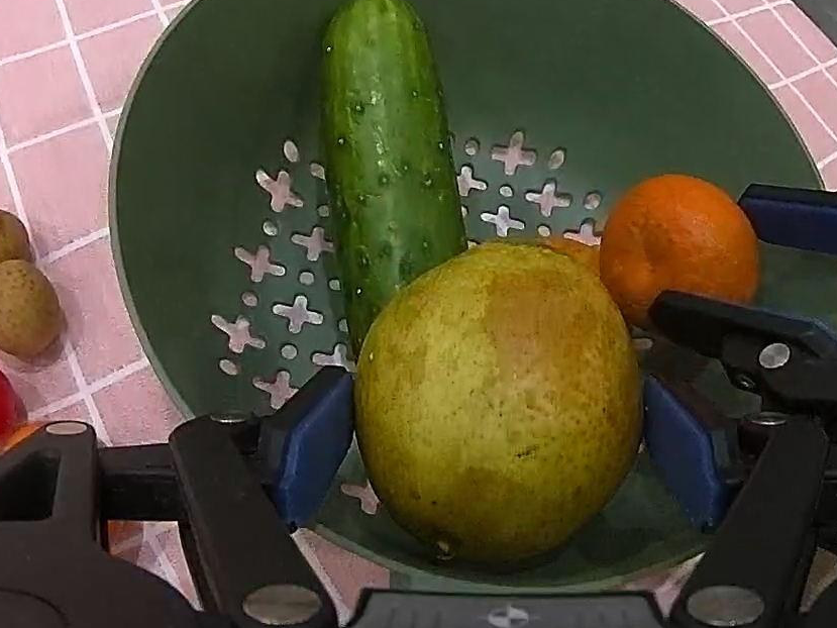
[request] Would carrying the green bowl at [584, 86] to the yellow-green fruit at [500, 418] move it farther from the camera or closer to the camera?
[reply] closer
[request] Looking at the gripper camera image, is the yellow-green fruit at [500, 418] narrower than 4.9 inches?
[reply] yes
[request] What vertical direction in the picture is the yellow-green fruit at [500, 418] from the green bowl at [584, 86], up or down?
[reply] down
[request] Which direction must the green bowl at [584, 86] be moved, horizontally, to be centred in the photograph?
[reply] left
